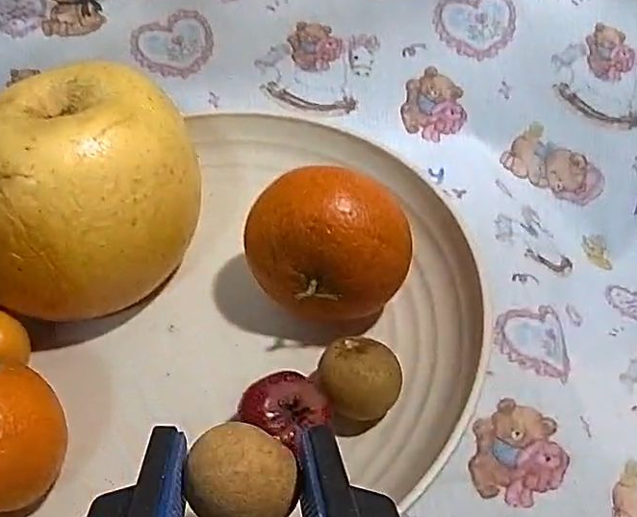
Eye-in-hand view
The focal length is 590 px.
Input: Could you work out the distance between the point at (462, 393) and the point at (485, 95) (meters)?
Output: 0.153
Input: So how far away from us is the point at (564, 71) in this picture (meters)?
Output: 0.235
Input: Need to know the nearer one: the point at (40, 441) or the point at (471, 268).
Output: point at (40, 441)
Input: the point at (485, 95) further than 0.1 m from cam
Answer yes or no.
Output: Yes.
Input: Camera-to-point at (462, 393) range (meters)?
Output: 0.151
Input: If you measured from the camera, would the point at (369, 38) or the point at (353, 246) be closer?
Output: point at (353, 246)
